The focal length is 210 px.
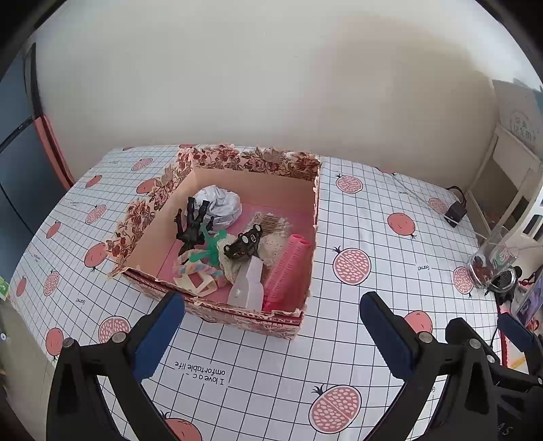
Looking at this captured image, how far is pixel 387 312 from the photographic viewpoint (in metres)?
0.081

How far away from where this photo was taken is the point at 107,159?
0.572 m

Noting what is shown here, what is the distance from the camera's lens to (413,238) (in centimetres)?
33.9

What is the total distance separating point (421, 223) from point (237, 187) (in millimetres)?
388

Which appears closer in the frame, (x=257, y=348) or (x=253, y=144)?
(x=257, y=348)

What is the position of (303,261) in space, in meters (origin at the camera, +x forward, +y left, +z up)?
(0.211, -0.034, -0.028)

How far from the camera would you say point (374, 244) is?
33.0 cm

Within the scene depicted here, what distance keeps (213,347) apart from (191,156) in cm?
30.1

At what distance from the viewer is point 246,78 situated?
445 mm

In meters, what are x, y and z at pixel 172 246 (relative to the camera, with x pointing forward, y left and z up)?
(0.323, 0.166, -0.022)

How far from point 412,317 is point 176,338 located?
33.9 cm

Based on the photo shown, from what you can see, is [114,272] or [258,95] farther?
[258,95]

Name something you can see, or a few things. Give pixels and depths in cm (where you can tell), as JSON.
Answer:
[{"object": "black toy car", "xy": [244, 244], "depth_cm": 24.8}, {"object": "white clip", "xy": [249, 285], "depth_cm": 22.6}, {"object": "floral cardboard box", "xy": [217, 159], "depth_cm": 32.7}, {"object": "pastel ring", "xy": [200, 271]}, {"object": "crumpled white paper ball", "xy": [220, 203], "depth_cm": 33.1}]

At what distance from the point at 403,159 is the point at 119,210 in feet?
2.526

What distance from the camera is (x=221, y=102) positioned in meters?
0.512

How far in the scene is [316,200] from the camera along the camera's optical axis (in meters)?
0.233

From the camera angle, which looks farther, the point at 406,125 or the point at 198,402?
the point at 406,125

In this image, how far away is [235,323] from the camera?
0.214 metres
